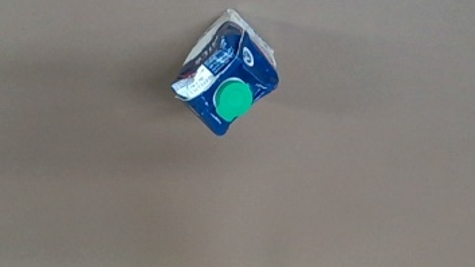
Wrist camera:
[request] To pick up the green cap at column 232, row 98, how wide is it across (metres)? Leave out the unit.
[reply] 0.034
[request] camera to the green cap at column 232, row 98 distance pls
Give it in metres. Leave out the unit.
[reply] 0.446
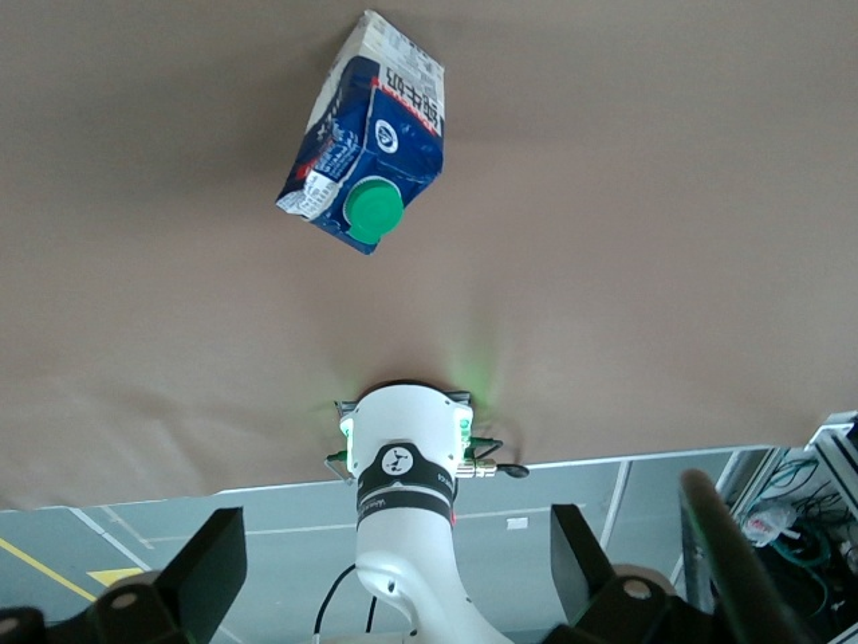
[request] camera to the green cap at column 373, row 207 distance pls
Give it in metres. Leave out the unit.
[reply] 0.286
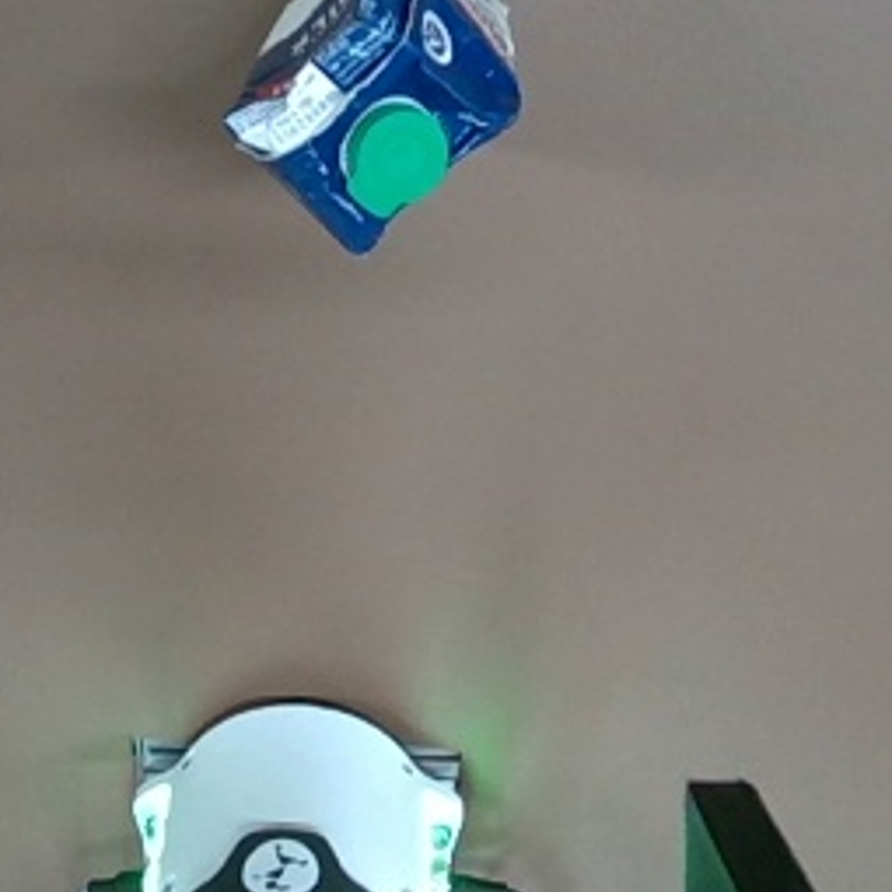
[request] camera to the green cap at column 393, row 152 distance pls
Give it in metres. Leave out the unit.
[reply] 0.422
